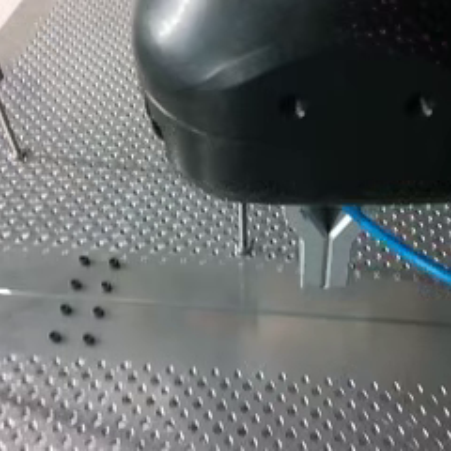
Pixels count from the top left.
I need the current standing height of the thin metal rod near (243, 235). 39 mm
